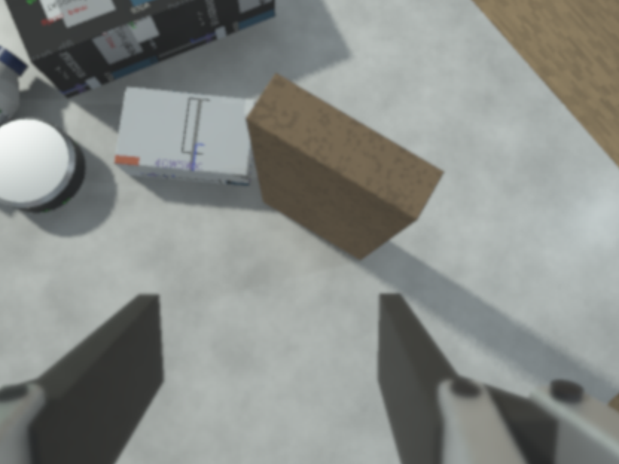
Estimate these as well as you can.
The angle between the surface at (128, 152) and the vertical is 90°.
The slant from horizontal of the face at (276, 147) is 90°.
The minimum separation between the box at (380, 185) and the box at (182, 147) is 0.020 m.
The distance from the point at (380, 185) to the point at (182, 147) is 0.245 m.
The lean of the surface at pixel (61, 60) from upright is 1°.
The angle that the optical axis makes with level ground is 80°.
